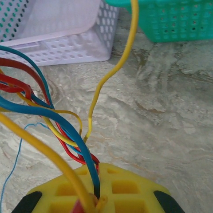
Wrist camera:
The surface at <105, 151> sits 8.9 in from the camera.
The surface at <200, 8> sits 6.7 in from the camera.
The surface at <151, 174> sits 7.9 in from the camera.
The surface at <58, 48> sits 10.1 in from the camera.
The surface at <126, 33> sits 11.4 in from the camera.
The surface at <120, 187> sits 2.9 in from the camera.
